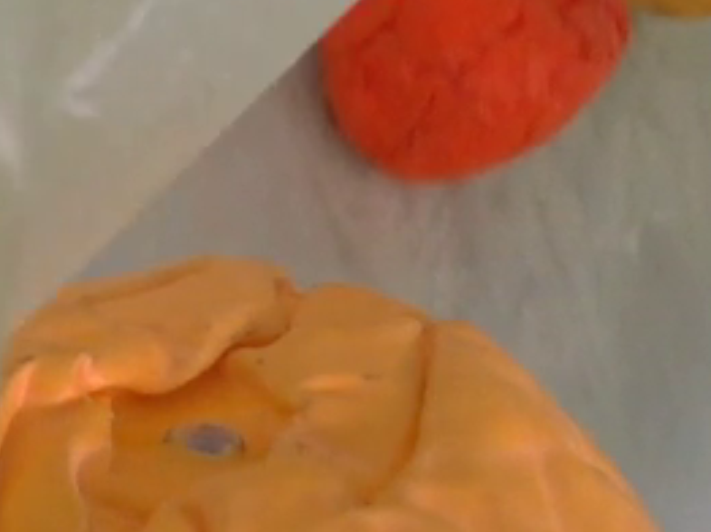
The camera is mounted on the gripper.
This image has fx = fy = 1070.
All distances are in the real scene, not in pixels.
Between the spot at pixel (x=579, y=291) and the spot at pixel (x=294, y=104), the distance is 9 cm.
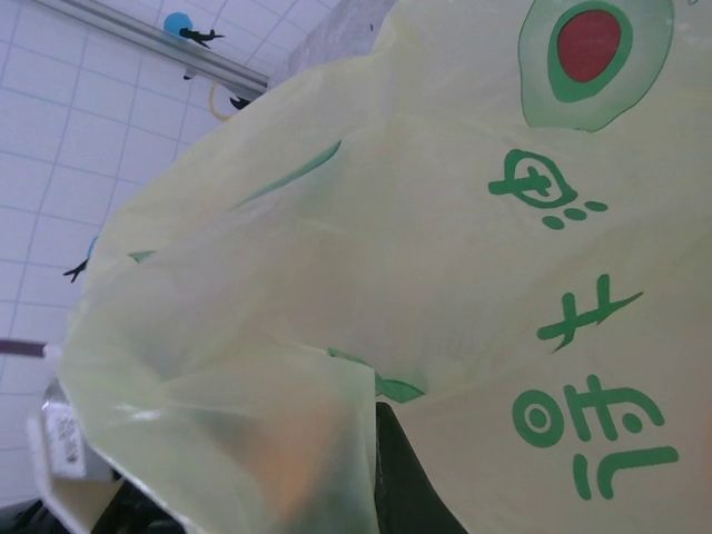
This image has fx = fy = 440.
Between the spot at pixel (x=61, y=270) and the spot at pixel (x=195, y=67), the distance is 41 cm.
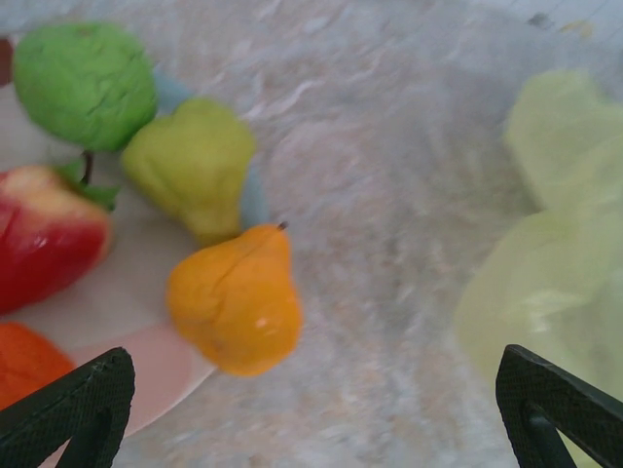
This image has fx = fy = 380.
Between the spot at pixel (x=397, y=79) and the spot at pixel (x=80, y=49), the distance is 29 cm.
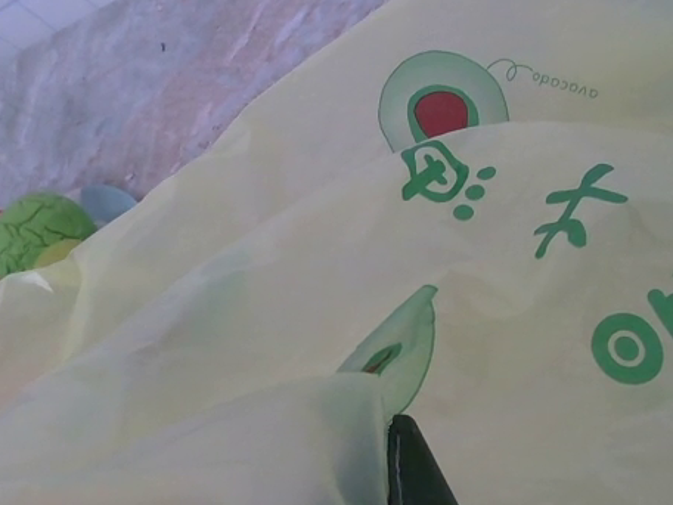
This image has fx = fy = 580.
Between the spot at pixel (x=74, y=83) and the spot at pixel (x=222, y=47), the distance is 20 cm.
